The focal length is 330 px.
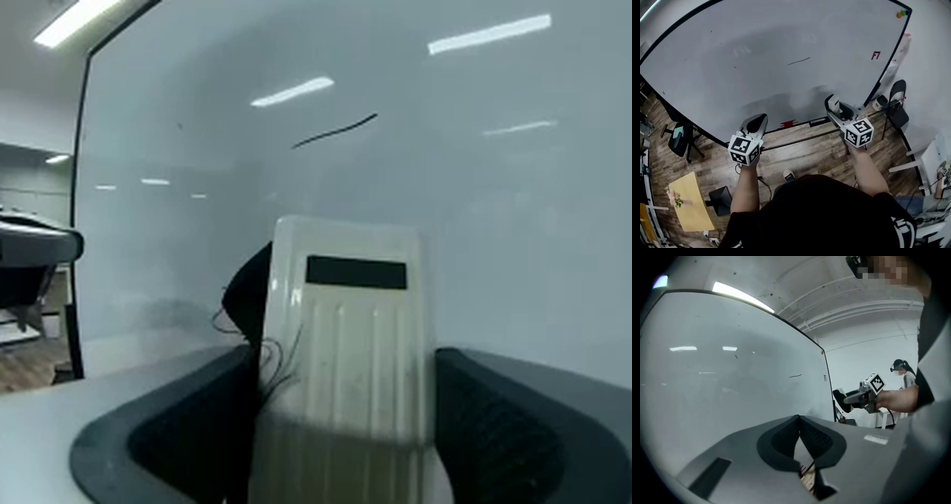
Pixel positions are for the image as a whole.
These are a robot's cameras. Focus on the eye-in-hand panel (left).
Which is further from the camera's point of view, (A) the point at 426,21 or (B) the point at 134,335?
(B) the point at 134,335

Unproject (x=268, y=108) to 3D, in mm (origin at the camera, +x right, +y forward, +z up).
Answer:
(-53, 332, 152)

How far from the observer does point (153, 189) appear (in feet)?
1.497

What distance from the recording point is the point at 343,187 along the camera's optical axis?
0.958 ft

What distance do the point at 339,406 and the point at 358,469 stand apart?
0.064 ft

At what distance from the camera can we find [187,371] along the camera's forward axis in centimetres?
7.9

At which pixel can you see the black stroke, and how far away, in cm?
(358,124), 27.9 cm

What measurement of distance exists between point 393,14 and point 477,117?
5.09 inches

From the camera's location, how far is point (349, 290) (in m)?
0.098

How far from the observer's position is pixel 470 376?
7.8cm

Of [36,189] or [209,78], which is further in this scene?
[36,189]

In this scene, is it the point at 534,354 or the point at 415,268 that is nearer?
the point at 415,268

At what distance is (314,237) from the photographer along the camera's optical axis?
0.102 metres

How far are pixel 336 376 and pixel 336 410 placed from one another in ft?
0.034

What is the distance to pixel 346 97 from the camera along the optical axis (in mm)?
283

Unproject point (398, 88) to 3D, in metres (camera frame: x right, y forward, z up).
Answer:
(0.070, 0.255, 0.139)

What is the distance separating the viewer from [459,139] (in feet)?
0.767

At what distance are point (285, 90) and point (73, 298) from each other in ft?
2.217
